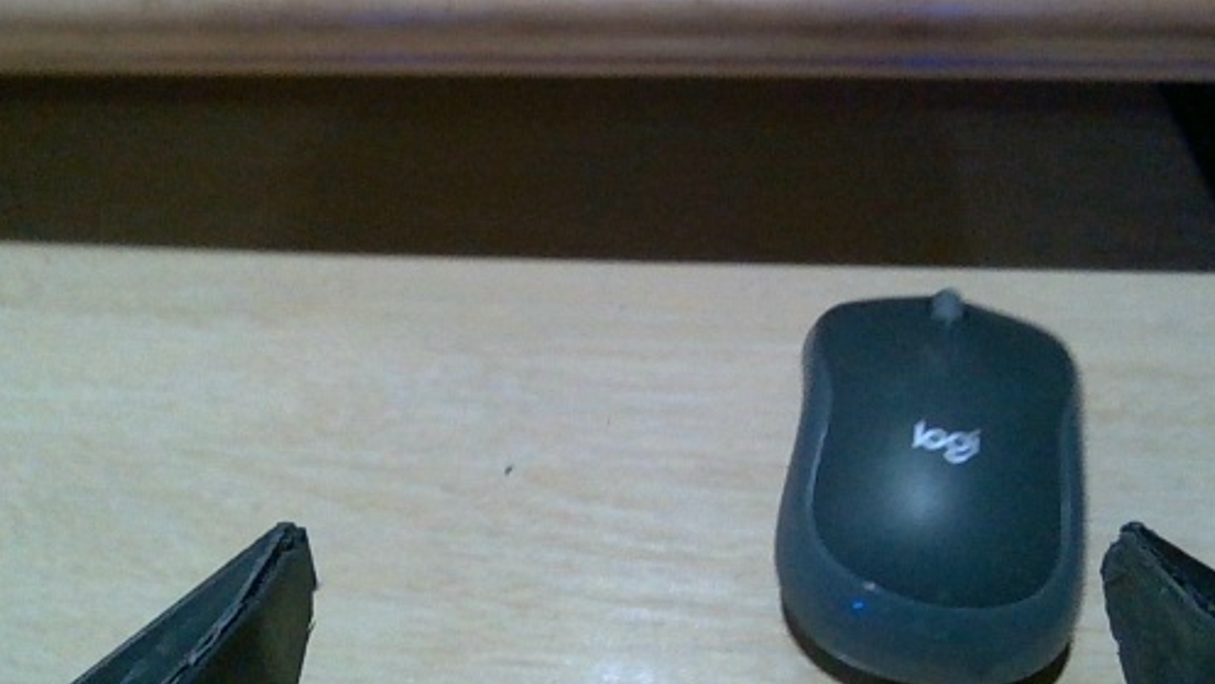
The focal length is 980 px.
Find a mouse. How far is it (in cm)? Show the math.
Position in the image: (927, 552)
Edge pixels: (785, 490), (1081, 490)
Span in the image = 1081 - 785 = 296 px
Physical span ≈ 5.4 cm
Depth = focal length · physical span / span in the image = 980 · 5.4 / 296 = 17.9 cm
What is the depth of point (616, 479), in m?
0.22
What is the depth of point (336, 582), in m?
0.20
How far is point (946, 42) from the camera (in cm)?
21.2
